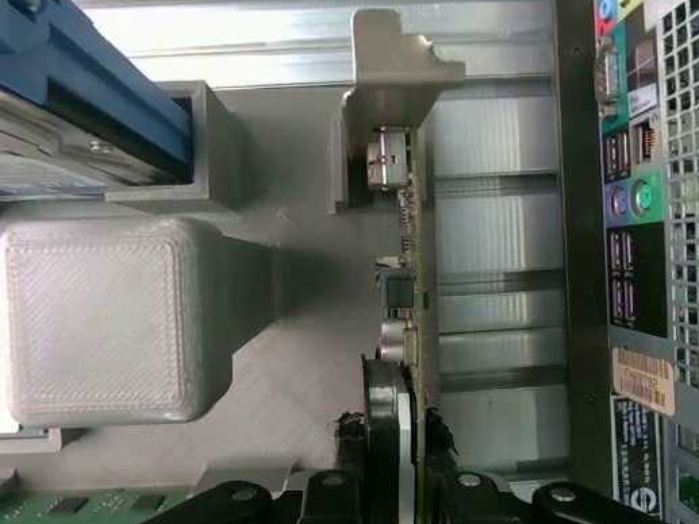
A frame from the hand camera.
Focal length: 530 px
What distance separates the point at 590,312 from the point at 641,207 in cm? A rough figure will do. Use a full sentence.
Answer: From the point at 590,312 to the point at 641,207 it is 5 cm.
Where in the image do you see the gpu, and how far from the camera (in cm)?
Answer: 403,293, 14 cm
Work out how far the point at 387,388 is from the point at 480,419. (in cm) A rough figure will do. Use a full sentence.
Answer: From the point at 387,388 to the point at 480,419 it is 10 cm.
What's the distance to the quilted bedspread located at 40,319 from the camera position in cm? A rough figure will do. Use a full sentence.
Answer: I can't find the quilted bedspread in this picture.
